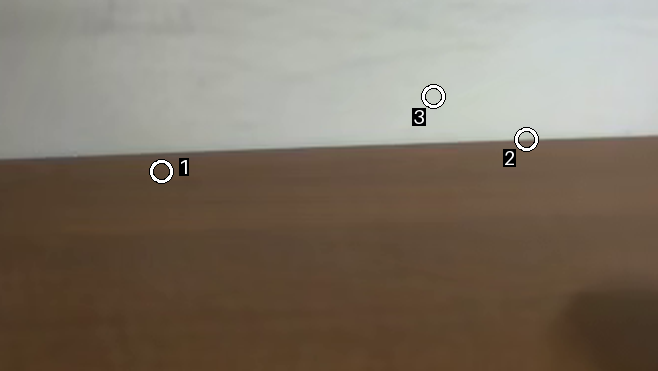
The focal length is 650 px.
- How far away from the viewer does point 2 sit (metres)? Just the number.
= 0.640
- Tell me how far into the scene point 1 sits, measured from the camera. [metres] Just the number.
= 0.591
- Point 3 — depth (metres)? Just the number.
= 0.617
